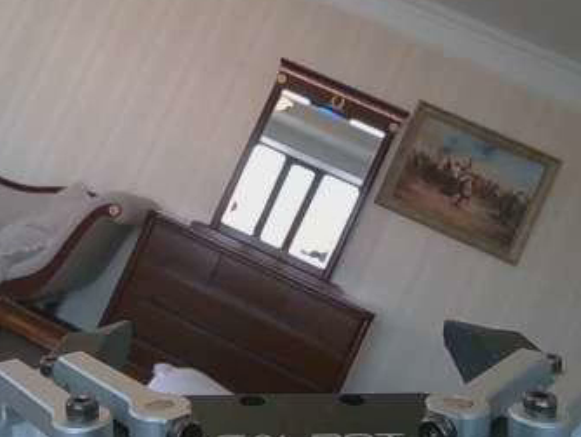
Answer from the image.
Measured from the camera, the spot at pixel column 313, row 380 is 3.20 m away.
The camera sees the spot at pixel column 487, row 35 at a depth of 3.68 m.
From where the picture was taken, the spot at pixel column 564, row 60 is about 3.65 m away.
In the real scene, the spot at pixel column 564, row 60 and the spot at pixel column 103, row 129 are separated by 2.51 m, point to point.
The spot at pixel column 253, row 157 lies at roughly 3.69 m from the camera.
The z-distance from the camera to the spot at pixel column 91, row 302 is 3.60 m.
